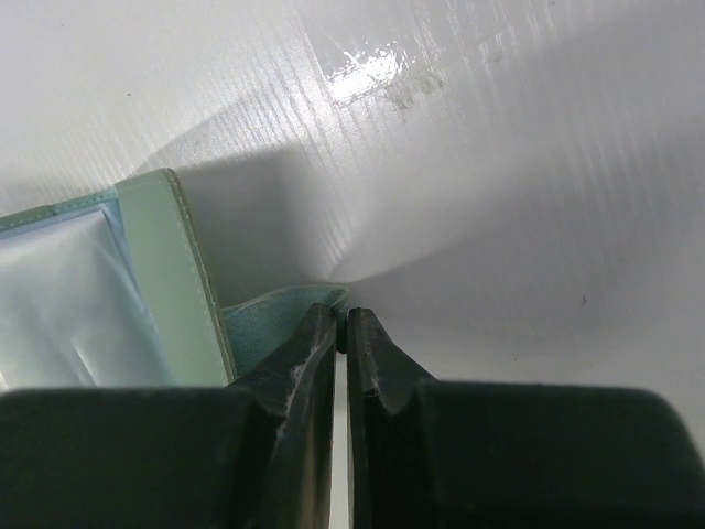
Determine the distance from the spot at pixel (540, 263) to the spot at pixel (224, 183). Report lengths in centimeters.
~11 centimeters.
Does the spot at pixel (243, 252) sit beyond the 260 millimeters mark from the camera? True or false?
False.
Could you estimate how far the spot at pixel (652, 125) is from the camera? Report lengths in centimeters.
~12 centimeters.
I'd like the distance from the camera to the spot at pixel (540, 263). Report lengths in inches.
~5 inches.
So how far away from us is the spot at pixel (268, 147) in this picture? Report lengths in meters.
~0.14 meters.
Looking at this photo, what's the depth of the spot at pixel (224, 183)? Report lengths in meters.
~0.15 meters.
